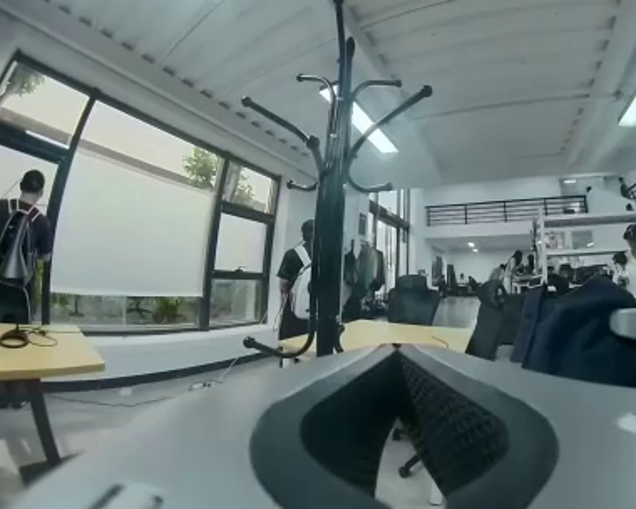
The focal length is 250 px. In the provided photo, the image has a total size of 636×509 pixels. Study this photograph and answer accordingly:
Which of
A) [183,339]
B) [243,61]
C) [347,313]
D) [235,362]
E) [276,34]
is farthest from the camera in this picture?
[347,313]

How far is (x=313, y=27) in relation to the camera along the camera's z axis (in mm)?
1465

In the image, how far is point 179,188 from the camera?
2.867 m

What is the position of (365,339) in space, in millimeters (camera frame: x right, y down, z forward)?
(297, 570, 1648)

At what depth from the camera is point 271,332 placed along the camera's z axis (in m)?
3.393

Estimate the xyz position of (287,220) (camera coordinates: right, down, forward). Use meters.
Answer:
(-0.459, -0.494, 3.766)

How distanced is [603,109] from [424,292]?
98.77 inches

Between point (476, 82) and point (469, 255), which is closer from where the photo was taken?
point (476, 82)

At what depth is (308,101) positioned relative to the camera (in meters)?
2.415

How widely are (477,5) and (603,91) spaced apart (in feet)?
4.619

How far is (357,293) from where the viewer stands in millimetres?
4573

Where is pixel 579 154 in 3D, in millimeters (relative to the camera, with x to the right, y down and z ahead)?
(3278, -1239, 1925)

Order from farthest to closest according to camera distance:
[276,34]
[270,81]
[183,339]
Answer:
[183,339] > [270,81] > [276,34]

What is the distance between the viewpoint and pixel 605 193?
370.2 centimetres

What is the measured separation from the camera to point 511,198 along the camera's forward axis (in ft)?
13.246

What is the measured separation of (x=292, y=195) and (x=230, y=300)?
1718mm

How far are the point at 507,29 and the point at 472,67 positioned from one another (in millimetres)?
473

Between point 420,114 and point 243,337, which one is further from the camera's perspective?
point 243,337

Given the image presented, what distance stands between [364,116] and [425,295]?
167.6 cm

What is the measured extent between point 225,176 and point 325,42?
212.3cm

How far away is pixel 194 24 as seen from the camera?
1518 mm

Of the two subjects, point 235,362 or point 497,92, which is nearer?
point 497,92

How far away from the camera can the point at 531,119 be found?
185.1 centimetres
